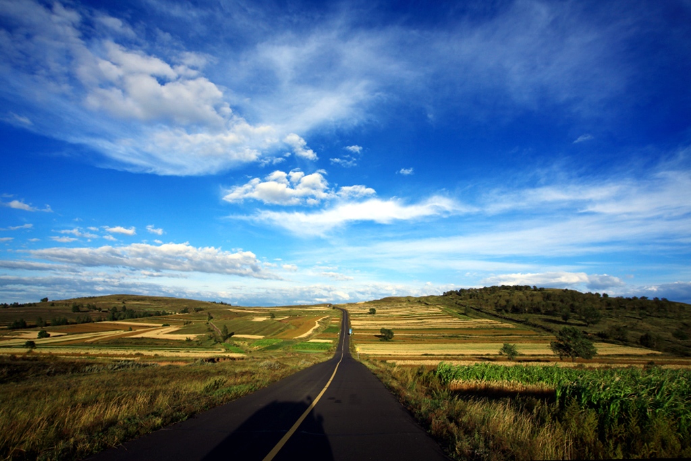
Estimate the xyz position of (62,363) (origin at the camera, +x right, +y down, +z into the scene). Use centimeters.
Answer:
(-2752, 1292, 2878)

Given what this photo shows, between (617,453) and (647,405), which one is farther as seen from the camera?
(647,405)

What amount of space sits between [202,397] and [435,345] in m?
71.5

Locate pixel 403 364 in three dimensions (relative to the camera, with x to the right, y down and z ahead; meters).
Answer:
(6.81, 15.66, 34.53)

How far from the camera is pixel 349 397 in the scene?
39.1ft

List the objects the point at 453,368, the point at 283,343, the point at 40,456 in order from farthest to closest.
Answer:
the point at 283,343
the point at 453,368
the point at 40,456

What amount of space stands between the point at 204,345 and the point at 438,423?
77.1 meters

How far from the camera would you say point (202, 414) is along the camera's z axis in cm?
859

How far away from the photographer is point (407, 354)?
57.2 m

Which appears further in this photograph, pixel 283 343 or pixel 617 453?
pixel 283 343

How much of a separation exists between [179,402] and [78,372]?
2395 cm

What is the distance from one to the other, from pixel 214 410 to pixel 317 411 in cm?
316

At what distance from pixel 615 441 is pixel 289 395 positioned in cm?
989

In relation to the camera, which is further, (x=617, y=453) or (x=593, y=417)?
(x=593, y=417)

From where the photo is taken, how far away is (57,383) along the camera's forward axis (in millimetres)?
17078

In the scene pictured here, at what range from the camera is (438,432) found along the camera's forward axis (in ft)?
22.1

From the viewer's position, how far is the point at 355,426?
740cm

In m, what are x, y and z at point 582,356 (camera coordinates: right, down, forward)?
(44.19, 23.57, 55.31)

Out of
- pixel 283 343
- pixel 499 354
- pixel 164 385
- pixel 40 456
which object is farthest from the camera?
pixel 283 343

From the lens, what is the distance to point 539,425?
7.89 metres

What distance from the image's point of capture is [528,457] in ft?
17.0

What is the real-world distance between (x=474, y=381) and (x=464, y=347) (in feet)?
185

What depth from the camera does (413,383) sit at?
14812 millimetres
